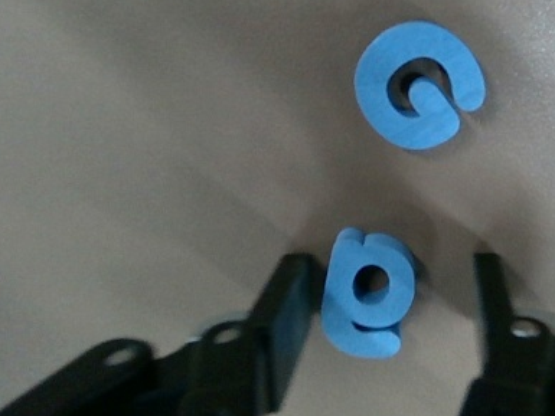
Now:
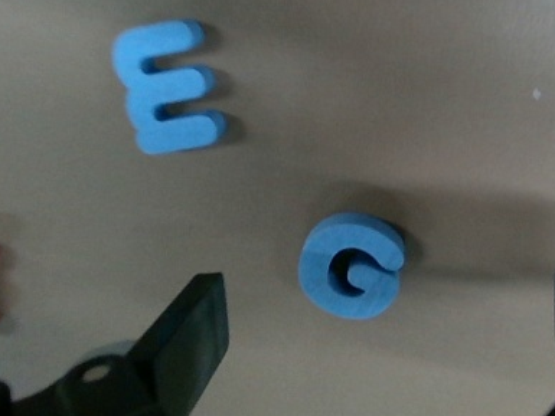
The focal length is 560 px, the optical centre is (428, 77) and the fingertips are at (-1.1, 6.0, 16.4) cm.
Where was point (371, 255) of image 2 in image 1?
[448, 80]
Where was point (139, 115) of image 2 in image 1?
out of view
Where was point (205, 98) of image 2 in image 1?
out of view
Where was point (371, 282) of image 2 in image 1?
[432, 110]
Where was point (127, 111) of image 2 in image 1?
out of view
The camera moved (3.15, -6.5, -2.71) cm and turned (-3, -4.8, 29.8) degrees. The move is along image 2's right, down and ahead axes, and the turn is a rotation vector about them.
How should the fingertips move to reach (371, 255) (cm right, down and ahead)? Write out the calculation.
In image 1: (448, 80)
Lens distortion: small
Without the rotation = (448, 80) rotated by (3, 4.8, -29.8) degrees = (485, 29)
Shift in y = 29 − 255 = -226 px
Pixels from centre = 29 − 77 = -48 px
Depth = (focal length × move down − pixels from centre × move ahead) ÷ shift = (560 × (-6.5) − (-48) × (-2.71)) ÷ (-226) = (-3640 − 130.08) ÷ (-226) = -3770.08 ÷ (-226) = 16.7 cm
Right of the camera = (x − centre x) × depth ÷ focal length = (371 − 428) × 16.7 ÷ 560 = -1.7 cm
Down from the camera = (y − centre y) × depth ÷ focal length = (255 − 77) × 16.7 ÷ 560 = 5.3 cm
From the fingertips = (right, down, depth) − fingertips = (-1.7, 5.3, 16.7) − (-1.1, 6.0, 16.4) = (-0.6, -0.7, 0.3) cm
Between the fingers? yes
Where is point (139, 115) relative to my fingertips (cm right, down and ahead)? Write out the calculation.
In image 1: out of view, so can't triangulate
Estimated depth ≈ 15.7 cm
Right of the camera = (x − centre x) × depth ÷ focal length = (139 − 428) × 15.7 ÷ 560 = -8.1 cm
Down from the camera = (y − centre y) × depth ÷ focal length = (115 − 77) × 15.7 ÷ 560 = 1.1 cm
From the fingertips = (right, down, depth) − fingertips = (-8.1, 1.1, 15.7) − (-1.1, 6.0, 16.4) = (-7.0, -4.9, -0.7) cm
Between the fingers? no
